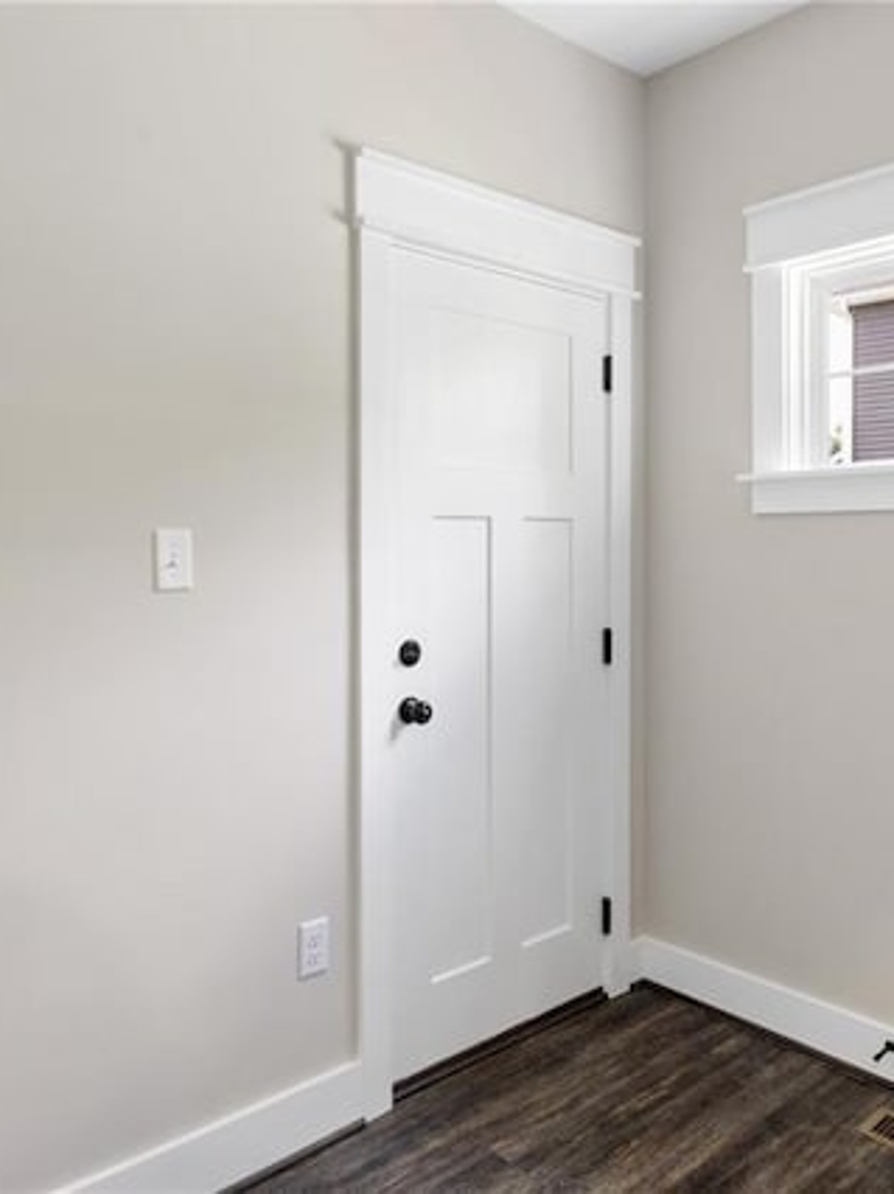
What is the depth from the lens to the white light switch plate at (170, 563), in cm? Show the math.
Opposite edges: (172, 527), (172, 592)
Real span across the line of sight: about 12.6 cm
Apparent span = 592 - 527 = 65 px
Focal length: about 930 px
Depth = focal length * real span / apparent span = 930 * 12.6 / 65 = 180.3 cm
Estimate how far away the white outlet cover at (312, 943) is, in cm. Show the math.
Opposite edges: (314, 917), (314, 977)
Real span across the line of sight: about 13.1 cm
Apparent span = 977 - 917 = 60 px
Depth = focal length * real span / apparent span = 930 * 13.1 / 60 = 203.1 cm
